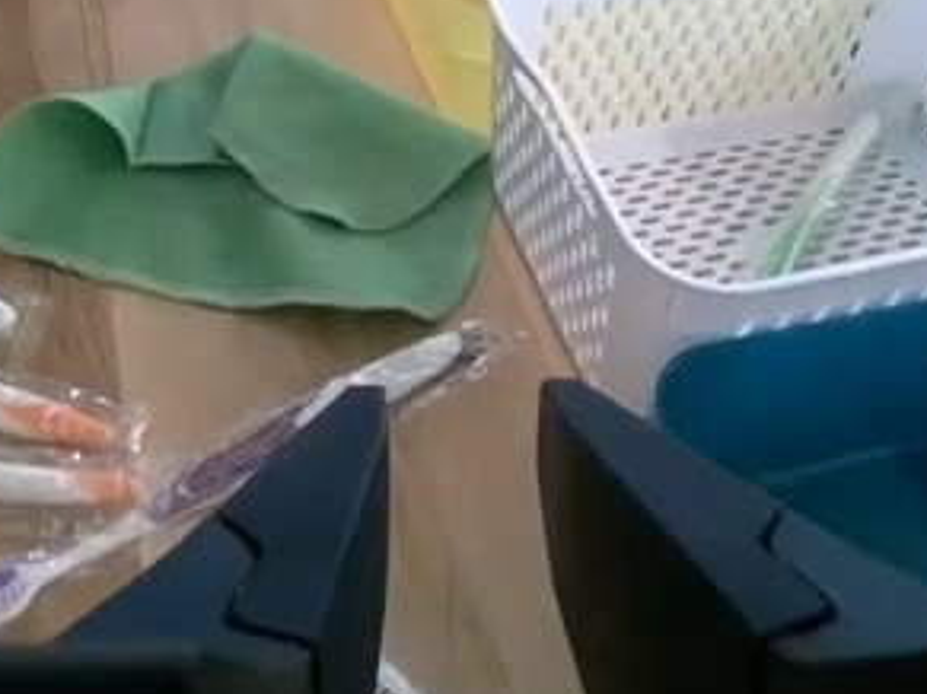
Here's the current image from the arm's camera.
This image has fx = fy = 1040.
In the real world, how long is the green cloth in m? Reply in plain English.
Answer: From one end to the other, the green cloth is roughly 0.172 meters.
Checking: how far is the green cloth from my camera right now in m? Reply in plain English.
Answer: The range from the camera to the green cloth is 0.374 meters.
Compute the depth of the white basket in camera coordinates. Measure in m. Reply in plain English.
Answer: The distance from the camera to the white basket is 0.375 meters.
